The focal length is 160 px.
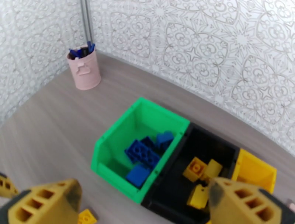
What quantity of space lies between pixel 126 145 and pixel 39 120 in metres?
0.286

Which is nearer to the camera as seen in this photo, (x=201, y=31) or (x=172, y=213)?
(x=172, y=213)

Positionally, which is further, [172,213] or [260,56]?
[260,56]

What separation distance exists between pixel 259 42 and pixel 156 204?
0.413m

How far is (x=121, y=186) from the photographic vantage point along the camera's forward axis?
25.6cm

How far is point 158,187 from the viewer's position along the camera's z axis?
22.7cm

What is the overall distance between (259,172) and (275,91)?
0.223 meters

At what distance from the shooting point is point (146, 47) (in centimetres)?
49.7

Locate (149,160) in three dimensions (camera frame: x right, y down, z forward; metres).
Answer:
(0.005, 0.092, 0.295)

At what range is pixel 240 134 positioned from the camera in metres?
0.369

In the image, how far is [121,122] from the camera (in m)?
0.298

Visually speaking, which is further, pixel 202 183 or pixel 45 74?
pixel 45 74

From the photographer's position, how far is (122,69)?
53.1 cm

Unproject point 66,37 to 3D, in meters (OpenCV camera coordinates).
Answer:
(-0.345, -0.326, 0.531)

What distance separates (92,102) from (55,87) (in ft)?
0.605

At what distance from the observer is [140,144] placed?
0.295 meters

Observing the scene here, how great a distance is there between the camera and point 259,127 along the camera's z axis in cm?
39.3
